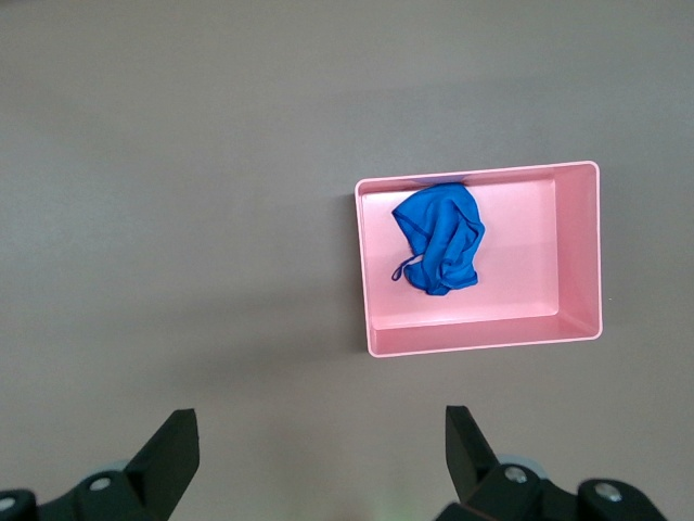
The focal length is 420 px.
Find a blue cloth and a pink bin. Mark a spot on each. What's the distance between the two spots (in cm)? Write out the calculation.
Blue cloth: at (441, 227), depth ≈ 61.0 cm
Pink bin: at (536, 293), depth ≈ 66.2 cm
Difference in the image plane ≈ 19.0 cm
Depth difference = 66.2 − 61.0 = 5.2 cm
Straight-line distance = √(difference in the image plane² + depth difference²) = √(19.0² + 5.2²) = 19.7 cm
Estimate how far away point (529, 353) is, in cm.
67.3
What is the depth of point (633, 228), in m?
0.648
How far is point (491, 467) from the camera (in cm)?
11.4
